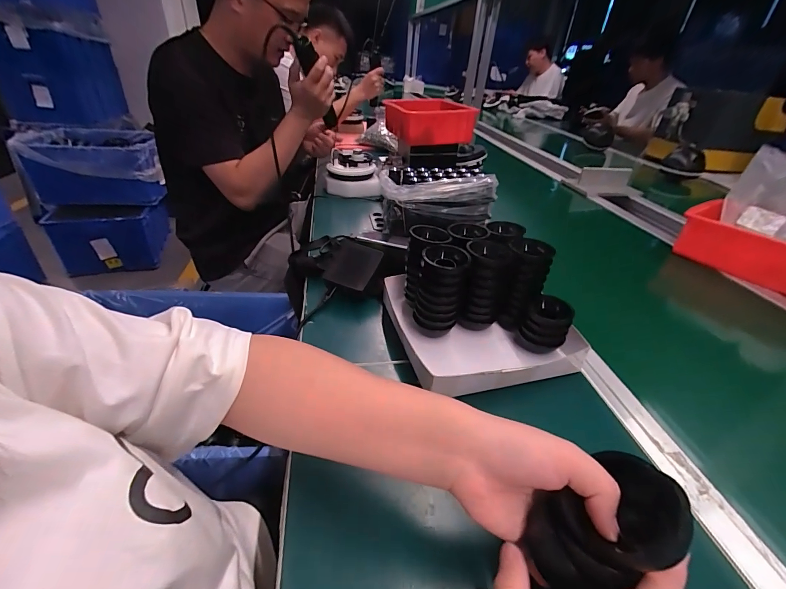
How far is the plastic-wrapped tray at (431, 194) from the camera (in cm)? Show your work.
Edges: (381, 193), (497, 197)
True size ≈ 21.9 cm
Size in pixels = √((497 - 381)² + (197 - 193)²) = 116 px
Focal length ≈ 360 px
Depth = focal length · true size / size in pixels = 360 · 21.9 / 116 = 68.0 cm
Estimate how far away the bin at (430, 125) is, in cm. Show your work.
Edges: (385, 120), (476, 120)
True size ≈ 22.5 cm
Size in pixels = 476 - 385 = 91 px
Depth = focal length · true size / size in pixels = 360 · 22.5 / 91 = 89.0 cm
